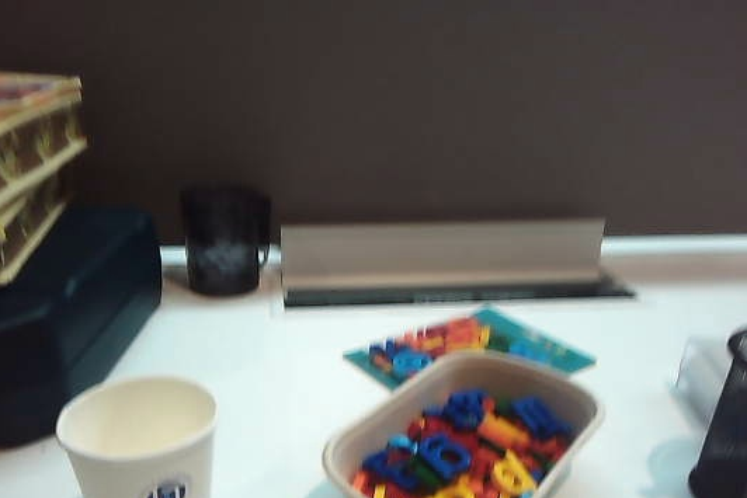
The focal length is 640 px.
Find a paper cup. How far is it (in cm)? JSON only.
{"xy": [143, 476], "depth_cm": 28.8}
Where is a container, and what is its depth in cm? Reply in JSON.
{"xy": [742, 434], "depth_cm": 36.1}
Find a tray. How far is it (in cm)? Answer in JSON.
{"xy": [368, 470], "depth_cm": 36.8}
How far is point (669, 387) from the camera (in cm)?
51.0
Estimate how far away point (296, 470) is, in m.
0.410
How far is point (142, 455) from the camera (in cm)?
28.2
